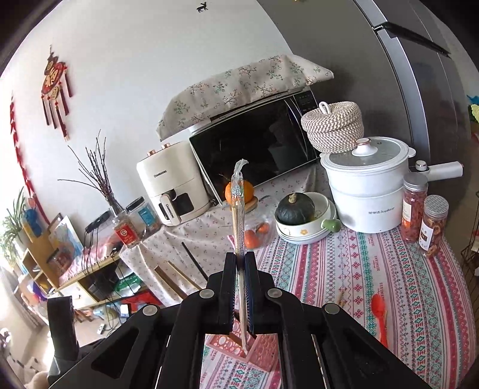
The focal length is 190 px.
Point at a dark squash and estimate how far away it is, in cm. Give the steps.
Position in the image: (295, 209)
Edge pixels: (295, 192), (295, 225)
Size in the image = 225 - 192 = 33 px
Physical size ≈ 8.0 cm
Distance = focal length · physical size / size in the image = 190 · 8.0 / 33 = 46.1 cm
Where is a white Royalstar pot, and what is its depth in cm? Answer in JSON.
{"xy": [365, 177], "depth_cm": 29.3}
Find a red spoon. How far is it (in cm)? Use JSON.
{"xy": [378, 305], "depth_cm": 21.9}
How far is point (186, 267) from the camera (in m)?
0.737
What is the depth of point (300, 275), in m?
0.377
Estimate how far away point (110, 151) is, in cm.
76.2
